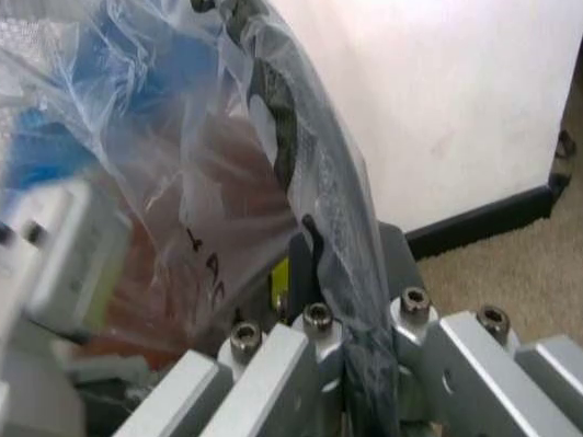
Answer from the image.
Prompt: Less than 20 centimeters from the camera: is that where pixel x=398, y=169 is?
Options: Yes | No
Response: No

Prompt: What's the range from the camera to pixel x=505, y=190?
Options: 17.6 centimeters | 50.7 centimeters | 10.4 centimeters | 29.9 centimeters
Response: 50.7 centimeters

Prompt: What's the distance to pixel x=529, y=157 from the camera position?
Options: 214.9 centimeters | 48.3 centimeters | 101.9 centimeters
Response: 48.3 centimeters

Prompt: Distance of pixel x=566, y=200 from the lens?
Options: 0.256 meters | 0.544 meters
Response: 0.544 meters

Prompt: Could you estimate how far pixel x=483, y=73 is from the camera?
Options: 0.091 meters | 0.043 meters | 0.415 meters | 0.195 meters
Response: 0.415 meters

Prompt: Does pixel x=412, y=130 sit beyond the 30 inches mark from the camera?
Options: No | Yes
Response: No

